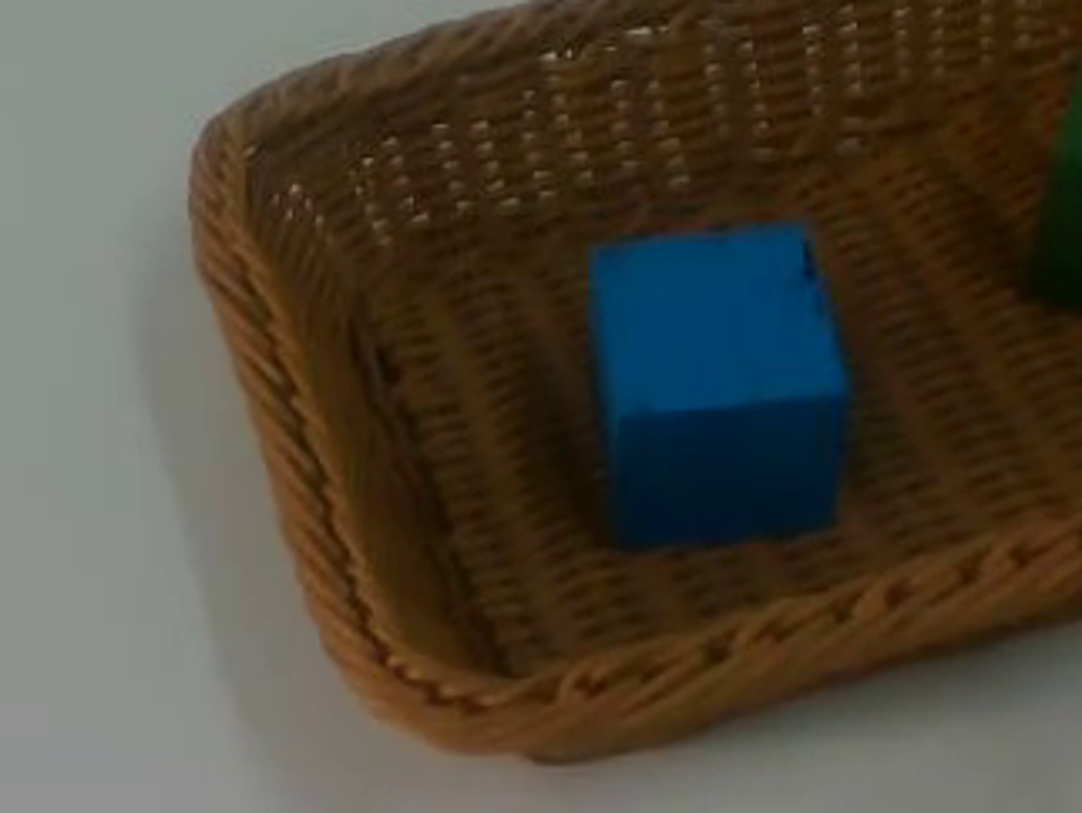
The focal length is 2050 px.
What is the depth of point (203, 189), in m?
0.474
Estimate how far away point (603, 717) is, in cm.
38.2
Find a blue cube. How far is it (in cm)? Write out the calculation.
Pixel: (714, 337)
Edge pixels: (708, 235), (738, 539)
Span in the image = √((738 − 708)² + (539 − 235)²) = 305 px
Actual span ≈ 6.8 cm
Distance = focal length × actual span / span in the image = 2050 × 6.8 / 305 = 45.7 cm
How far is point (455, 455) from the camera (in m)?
0.486
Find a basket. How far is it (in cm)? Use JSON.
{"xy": [855, 72], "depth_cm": 52.7}
